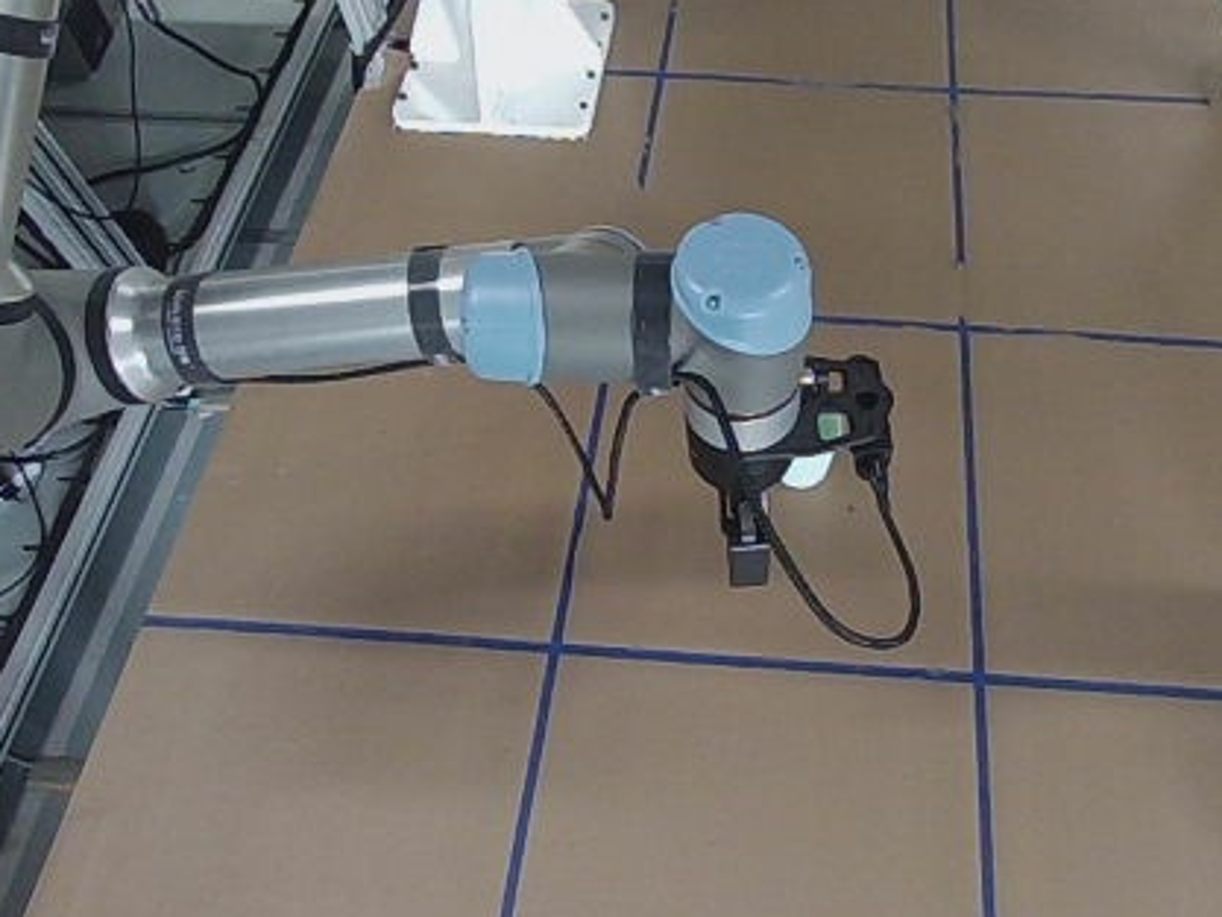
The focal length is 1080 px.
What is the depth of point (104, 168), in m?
2.386
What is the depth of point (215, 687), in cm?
100.6
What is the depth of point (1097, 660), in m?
1.017
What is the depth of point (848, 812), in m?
0.940
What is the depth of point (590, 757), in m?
0.970
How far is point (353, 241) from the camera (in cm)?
131.4
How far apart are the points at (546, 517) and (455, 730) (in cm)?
22.1
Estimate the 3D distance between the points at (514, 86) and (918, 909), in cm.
107.1
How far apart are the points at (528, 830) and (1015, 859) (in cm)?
41.6
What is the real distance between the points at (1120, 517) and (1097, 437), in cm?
9.3
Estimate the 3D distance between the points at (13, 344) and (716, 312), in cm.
40.9
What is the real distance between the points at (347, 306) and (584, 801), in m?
0.499
